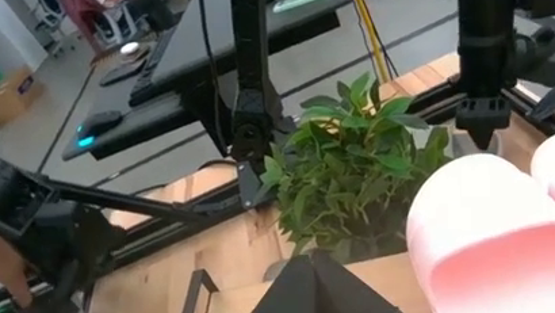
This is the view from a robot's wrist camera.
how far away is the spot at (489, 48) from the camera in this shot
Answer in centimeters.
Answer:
49 centimetres
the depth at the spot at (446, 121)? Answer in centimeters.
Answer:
68 centimetres
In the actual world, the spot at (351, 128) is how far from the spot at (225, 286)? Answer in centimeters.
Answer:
31 centimetres
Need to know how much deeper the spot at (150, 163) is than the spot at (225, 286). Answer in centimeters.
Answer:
232 centimetres
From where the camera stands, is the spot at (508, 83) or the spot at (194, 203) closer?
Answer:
the spot at (508, 83)
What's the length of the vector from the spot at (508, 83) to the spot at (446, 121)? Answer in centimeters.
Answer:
16 centimetres
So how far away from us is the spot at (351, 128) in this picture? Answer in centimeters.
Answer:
44 centimetres
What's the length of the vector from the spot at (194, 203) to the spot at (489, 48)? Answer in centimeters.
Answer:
49 centimetres
